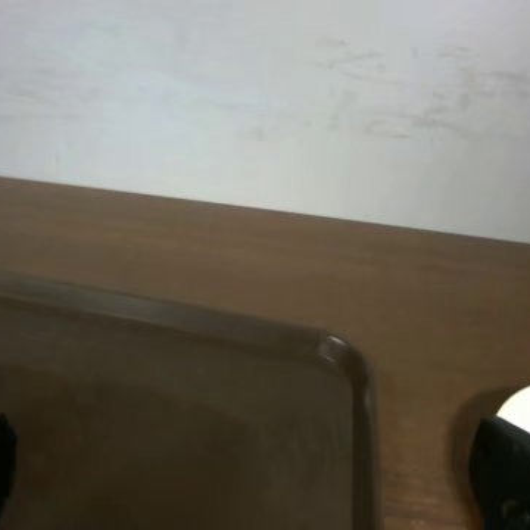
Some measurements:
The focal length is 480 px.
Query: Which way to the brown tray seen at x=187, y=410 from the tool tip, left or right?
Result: Left.
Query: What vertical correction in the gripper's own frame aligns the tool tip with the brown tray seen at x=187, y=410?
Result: Down by 0.150 metres.
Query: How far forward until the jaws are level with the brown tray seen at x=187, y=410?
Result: Approximately 0.177 metres.
